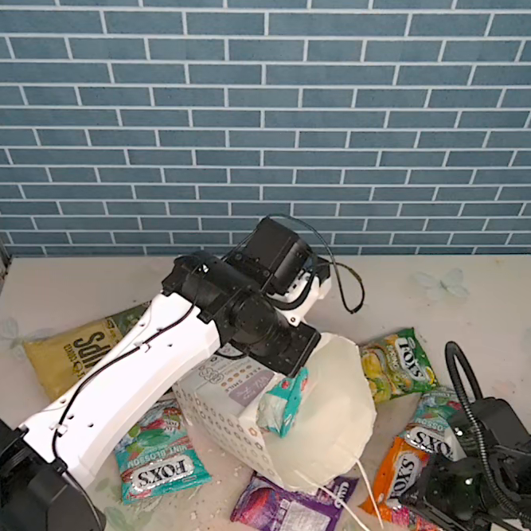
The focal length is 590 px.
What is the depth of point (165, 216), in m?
1.195
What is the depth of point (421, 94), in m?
0.988
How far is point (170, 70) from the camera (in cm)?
95.1
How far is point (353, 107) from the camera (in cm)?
100.6
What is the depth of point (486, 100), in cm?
99.3
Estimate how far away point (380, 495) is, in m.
0.899
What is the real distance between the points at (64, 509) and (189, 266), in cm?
23.5
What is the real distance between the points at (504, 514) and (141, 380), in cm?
41.3
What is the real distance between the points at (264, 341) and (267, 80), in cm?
51.9
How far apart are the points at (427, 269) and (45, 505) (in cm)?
97.0
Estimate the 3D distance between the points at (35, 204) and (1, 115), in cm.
20.3
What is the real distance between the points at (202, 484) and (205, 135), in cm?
59.9
